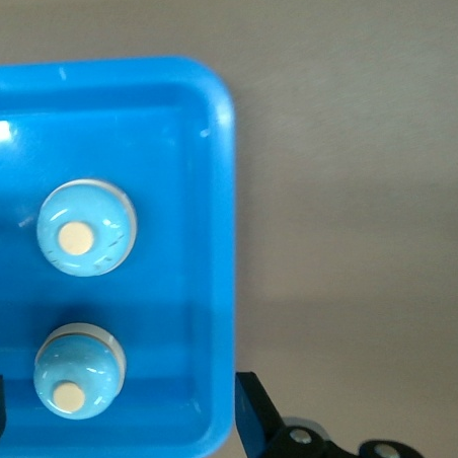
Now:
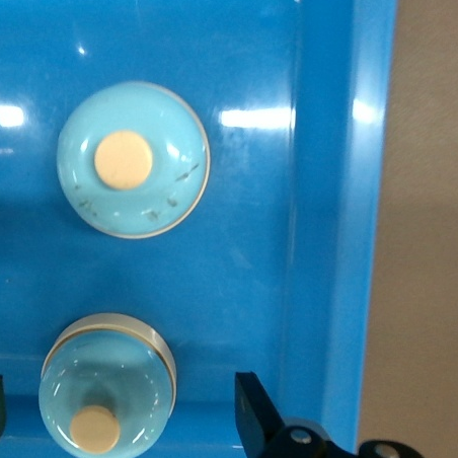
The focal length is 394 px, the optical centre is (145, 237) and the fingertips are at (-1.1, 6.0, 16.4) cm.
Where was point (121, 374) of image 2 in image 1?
[86, 363]
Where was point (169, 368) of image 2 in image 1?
[118, 357]
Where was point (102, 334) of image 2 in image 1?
[73, 338]
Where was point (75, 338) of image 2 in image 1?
[56, 340]
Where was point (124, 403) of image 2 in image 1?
[87, 381]
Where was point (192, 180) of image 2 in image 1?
[120, 244]
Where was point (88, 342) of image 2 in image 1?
[64, 343]
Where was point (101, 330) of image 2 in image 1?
[73, 335]
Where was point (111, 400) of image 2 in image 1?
[79, 379]
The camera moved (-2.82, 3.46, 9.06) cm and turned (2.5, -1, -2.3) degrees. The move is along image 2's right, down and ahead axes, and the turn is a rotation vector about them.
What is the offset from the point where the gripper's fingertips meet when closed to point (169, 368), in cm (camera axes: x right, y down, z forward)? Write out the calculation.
Same point in image 1: (118, 357)
Lens distortion: small
Corrected for the turn = (118, 357) rotated by (-2.5, 1, 2.3) degrees = (119, 375)
Disparity in x = 119 - 169 = -50 px
Pixels from centre = 119 - 145 = -26 px
Depth = (focal length * move right - pixels from centre * move ahead) / disparity = (394 * (-2.82) - (-26) * 9.06) / (-50) = (-1111.08 - (-235.56)) / (-50) = -875.52 / (-50) = 17.5 cm
Right of the camera = (x - centre x) * depth / focal length = (169 - 145) * 17.5 / 394 = 1.1 cm
Down from the camera = (y - centre y) * depth / focal length = (368 - 237) * 17.5 / 394 = 5.8 cm
From the fingertips = (right, down, depth) - fingertips = (1.1, 5.8, 17.5) - (-1.1, 6.0, 16.4) = (2.2, -0.2, 1.1) cm
Is that point where the fingertips would close? maybe
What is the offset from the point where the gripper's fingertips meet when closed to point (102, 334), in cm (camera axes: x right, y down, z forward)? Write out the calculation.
Same point in image 1: (73, 338)
Lens distortion: small
Corrected for the turn = (73, 338) rotated by (-2.5, 1, 2.3) degrees = (75, 353)
Disparity in x = 75 - 102 = -27 px
Pixels from centre = 75 - 145 = -70 px
Depth = (focal length * move right - pixels from centre * move ahead) / disparity = (394 * (-2.82) - (-70) * 9.06) / (-27) = (-1111.08 - (-634.2)) / (-27) = -476.88 / (-27) = 17.7 cm
Right of the camera = (x - centre x) * depth / focal length = (102 - 145) * 17.7 / 394 = -1.9 cm
Down from the camera = (y - centre y) * depth / focal length = (334 - 237) * 17.7 / 394 = 4.4 cm
From the fingertips = (right, down, depth) - fingertips = (-1.9, 4.4, 17.7) - (-1.1, 6.0, 16.4) = (-0.8, -1.6, 1.3) cm
Is that point where the fingertips would close? maybe
